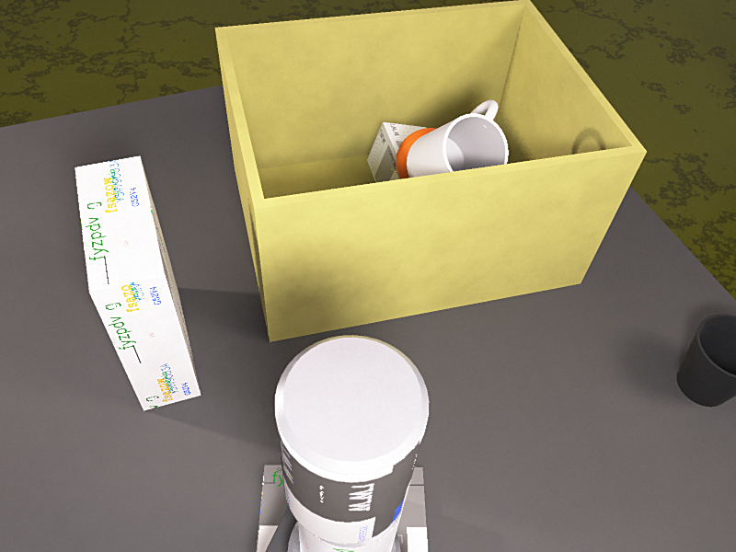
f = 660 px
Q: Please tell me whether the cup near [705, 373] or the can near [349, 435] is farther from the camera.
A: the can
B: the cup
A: B: the cup
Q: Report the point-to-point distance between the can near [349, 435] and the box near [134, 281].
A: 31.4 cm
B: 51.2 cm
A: A: 31.4 cm
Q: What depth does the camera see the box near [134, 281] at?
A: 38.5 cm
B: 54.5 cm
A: B: 54.5 cm
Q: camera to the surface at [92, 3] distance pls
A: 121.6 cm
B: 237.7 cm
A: B: 237.7 cm
